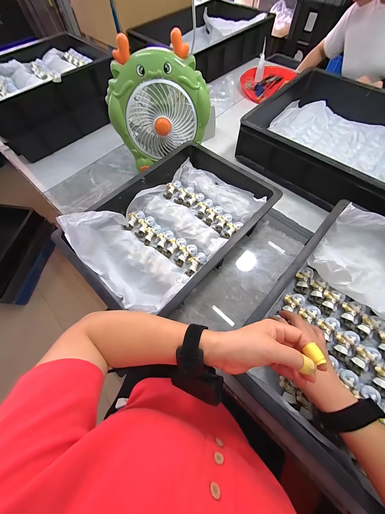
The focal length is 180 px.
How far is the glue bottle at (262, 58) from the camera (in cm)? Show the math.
Edges: (265, 37), (256, 83)
True size: about 20.2 cm
Size in pixels = sqrt((265 - 256)^2 + (83 - 37)^2) = 47 px
Distance from the camera = focal length * true size / size in pixels = 180 * 20.2 / 47 = 77.4 cm
